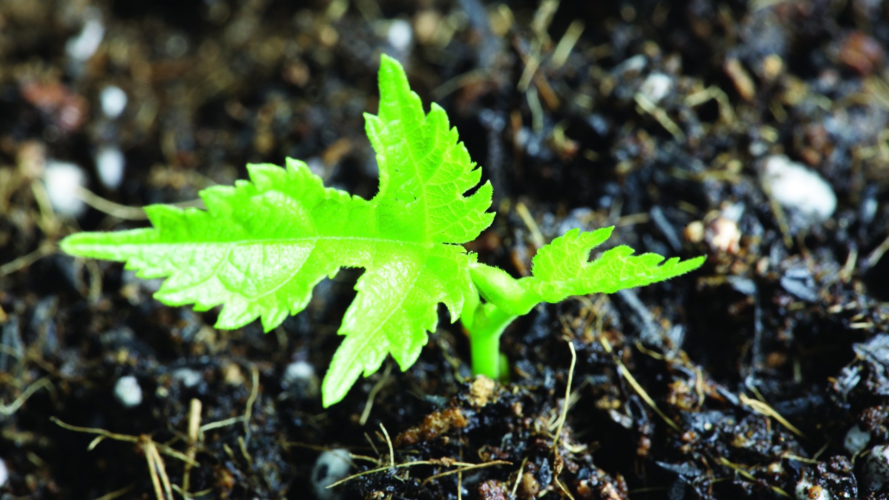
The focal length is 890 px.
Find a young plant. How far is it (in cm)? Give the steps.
Pixel: (376, 238)
Edges: (65, 242), (700, 260)
Size in pixels = sqrt((700 - 65)**2 + (260 - 242)**2) = 635 px
Actual size ~ 4.1 cm
Depth = focal length * actual size / size in pixels = 890 * 4.1 / 635 = 5.7 cm
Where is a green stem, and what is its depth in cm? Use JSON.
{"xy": [487, 339], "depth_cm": 6.3}
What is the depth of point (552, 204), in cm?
7.7
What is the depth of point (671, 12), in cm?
8.8
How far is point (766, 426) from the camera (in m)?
0.07
